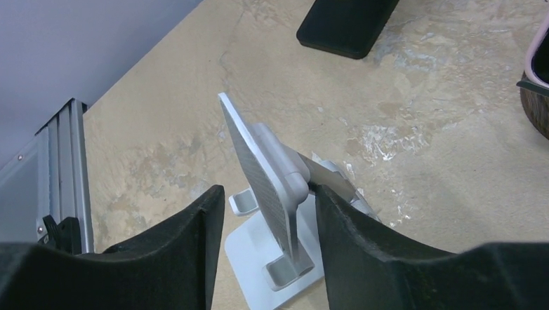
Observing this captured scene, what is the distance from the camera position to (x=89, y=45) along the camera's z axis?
40.0 centimetres

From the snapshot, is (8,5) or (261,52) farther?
(8,5)

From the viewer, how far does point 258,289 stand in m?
0.22

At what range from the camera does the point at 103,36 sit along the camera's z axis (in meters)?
0.40

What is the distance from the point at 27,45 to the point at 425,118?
450 millimetres

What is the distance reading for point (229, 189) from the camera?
0.876 feet

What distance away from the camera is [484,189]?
0.18 m

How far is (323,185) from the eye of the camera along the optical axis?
0.463 feet

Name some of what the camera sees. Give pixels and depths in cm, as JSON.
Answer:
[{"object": "black block stand", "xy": [352, 22], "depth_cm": 25.0}, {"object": "bare silver metal stand", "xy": [265, 176], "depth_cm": 10.9}]

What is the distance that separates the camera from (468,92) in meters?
0.20

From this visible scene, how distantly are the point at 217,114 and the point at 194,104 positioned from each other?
0.04m

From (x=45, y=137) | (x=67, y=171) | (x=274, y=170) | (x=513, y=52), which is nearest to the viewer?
(x=274, y=170)

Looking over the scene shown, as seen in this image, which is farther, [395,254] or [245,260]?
[245,260]

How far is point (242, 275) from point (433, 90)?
0.19 metres

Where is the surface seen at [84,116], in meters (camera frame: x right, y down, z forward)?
(-0.273, -0.055, 0.434)

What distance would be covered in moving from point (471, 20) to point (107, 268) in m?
0.26

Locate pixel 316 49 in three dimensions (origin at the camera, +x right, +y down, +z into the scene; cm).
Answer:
(3.6, -9.2, 26.8)

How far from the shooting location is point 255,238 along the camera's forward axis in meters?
0.23
